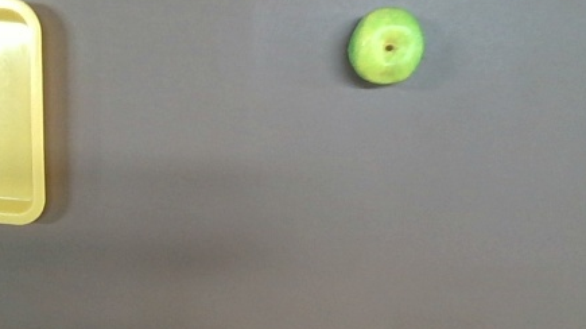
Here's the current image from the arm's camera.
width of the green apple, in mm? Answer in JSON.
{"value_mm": 75}
